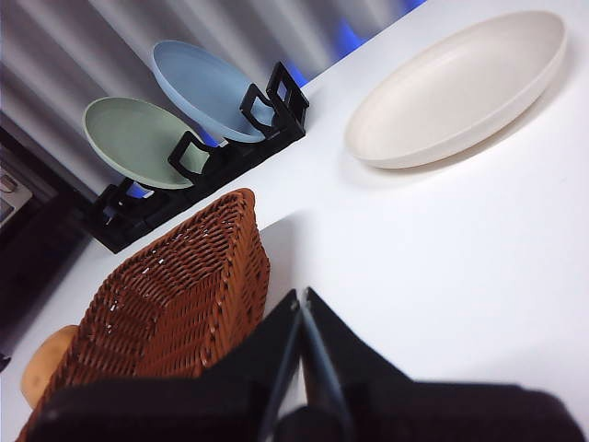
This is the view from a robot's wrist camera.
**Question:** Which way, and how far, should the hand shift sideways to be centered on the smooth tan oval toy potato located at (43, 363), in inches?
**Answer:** Close to 9.8 in left.

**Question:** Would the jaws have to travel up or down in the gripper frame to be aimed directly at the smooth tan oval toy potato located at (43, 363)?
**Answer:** Move down.

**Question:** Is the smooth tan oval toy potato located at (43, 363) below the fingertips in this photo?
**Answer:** Yes.

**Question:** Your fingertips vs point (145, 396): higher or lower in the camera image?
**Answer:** In the camera image, the fingertips appear higher than point (145, 396).

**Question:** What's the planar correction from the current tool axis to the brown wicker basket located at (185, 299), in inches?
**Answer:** You'd move 4.5 in left and 6.0 in down.

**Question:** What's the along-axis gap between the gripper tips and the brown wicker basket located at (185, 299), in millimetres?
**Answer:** Approximately 243 mm.

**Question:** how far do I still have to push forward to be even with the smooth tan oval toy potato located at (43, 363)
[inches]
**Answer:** Approx. 8.3 in.

